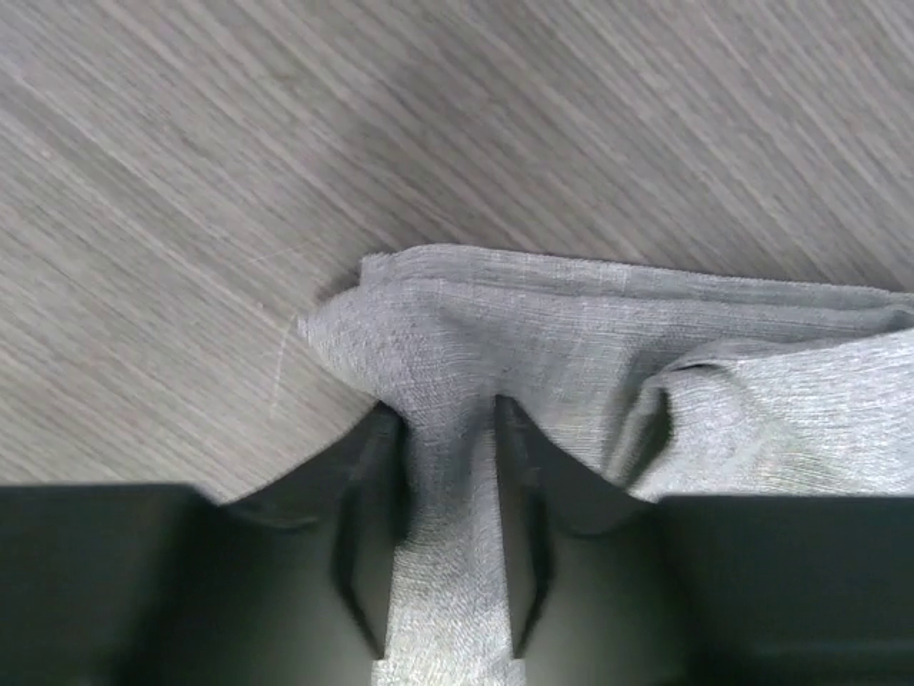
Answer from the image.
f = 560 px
[INFO] the cloth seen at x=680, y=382 lateral displacement relative to the gripper: Right 5.8 centimetres
[INFO] the cloth z distance from camera: 13.8 centimetres
